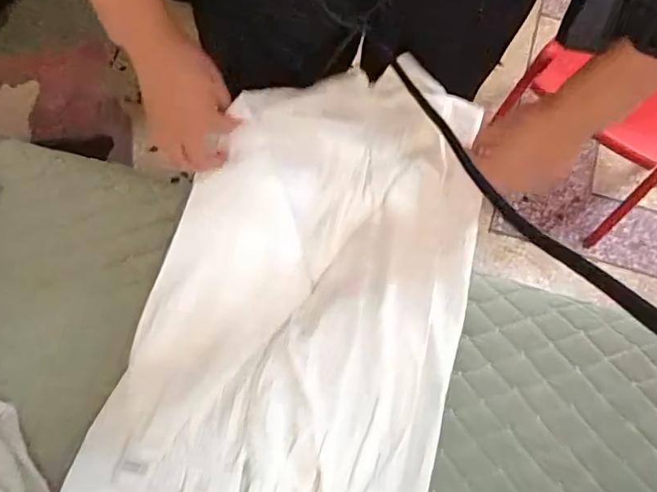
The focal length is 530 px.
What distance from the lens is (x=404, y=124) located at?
2.060 ft

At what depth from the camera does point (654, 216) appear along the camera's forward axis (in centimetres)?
118.9

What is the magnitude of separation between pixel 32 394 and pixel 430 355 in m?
0.435

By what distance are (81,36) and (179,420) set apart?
111.9cm

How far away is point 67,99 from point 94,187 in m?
0.411

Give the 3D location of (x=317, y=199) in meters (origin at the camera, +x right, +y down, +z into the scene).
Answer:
(-0.014, -0.052, 0.605)

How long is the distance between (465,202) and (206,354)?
0.325 metres

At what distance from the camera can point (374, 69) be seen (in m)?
0.633

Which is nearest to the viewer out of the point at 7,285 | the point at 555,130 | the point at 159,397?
the point at 555,130

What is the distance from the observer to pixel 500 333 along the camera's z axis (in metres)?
0.625

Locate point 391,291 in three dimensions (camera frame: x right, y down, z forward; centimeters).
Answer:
(6.7, 5.0, 57.1)

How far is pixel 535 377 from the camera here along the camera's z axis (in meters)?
0.598

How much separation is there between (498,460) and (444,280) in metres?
0.205

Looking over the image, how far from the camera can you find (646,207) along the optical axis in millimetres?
1222

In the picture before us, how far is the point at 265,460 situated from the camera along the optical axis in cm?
54.0

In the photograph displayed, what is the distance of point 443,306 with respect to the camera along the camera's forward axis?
0.560 metres

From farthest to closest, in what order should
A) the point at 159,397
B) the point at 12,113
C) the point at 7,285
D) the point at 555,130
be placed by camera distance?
1. the point at 12,113
2. the point at 7,285
3. the point at 159,397
4. the point at 555,130

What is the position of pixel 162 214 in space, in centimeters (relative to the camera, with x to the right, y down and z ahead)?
(-20.7, -3.8, 65.6)

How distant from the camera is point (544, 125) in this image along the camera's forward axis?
455mm

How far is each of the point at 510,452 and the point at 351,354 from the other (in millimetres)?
205

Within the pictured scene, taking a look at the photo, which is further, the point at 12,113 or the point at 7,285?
the point at 12,113

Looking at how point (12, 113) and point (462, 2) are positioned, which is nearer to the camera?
point (462, 2)
